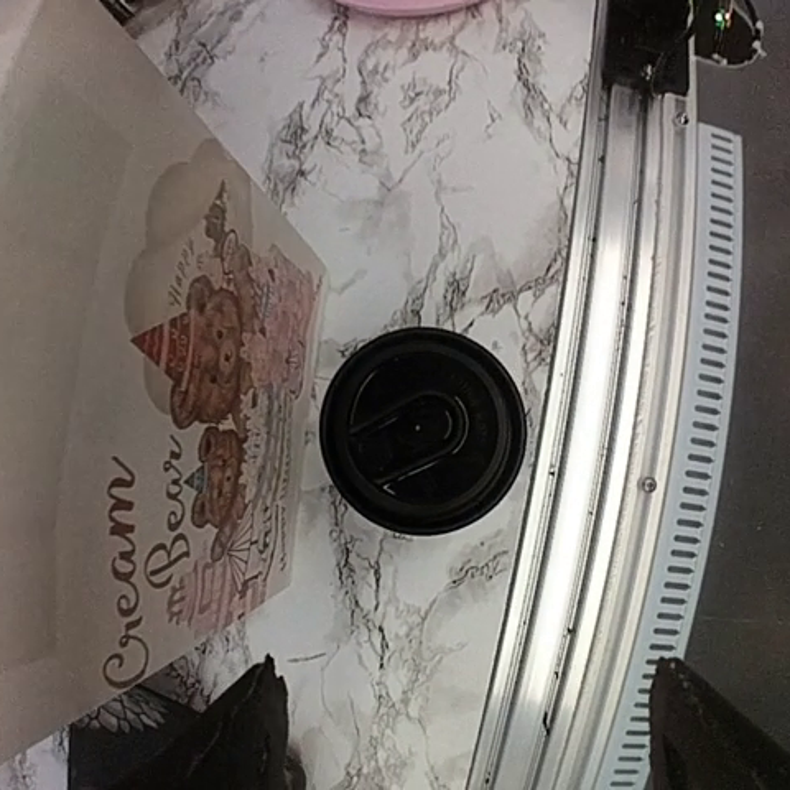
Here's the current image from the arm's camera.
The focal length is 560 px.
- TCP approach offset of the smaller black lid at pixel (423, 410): 141mm.
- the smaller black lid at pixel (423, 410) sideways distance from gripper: Left by 16mm.
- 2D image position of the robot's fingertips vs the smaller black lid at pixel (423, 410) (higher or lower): Lower.
